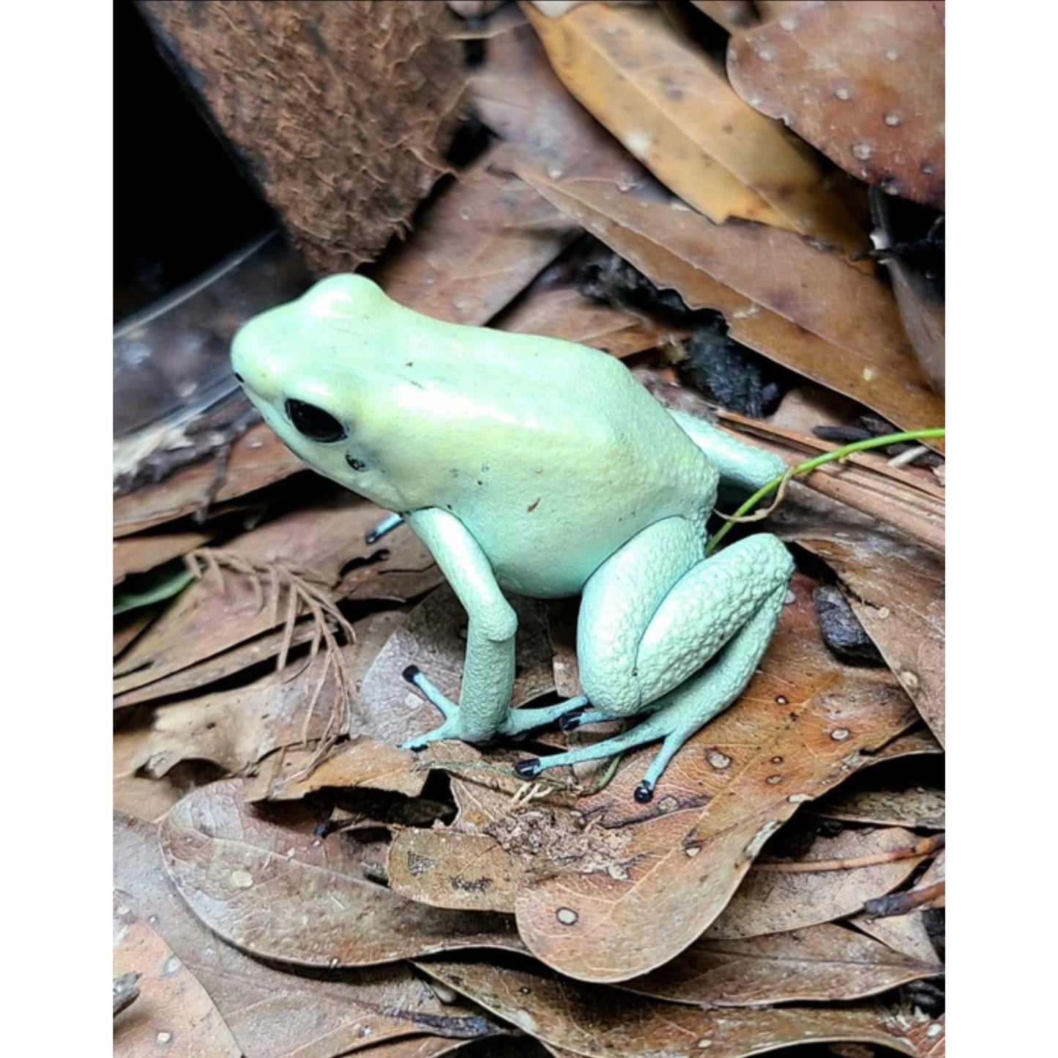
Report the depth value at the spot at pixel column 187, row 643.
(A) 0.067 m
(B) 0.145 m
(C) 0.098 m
(B) 0.145 m
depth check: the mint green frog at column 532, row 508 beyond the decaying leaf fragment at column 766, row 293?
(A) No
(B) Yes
(A) No
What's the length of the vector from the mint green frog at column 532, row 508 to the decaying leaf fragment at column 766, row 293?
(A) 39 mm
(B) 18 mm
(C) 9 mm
(A) 39 mm
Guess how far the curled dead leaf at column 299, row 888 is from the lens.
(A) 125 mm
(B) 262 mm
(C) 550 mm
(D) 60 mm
(A) 125 mm
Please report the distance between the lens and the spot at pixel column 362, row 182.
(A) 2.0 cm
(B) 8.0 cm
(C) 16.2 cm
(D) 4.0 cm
(C) 16.2 cm
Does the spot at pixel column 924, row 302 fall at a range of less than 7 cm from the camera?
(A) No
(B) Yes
(A) No
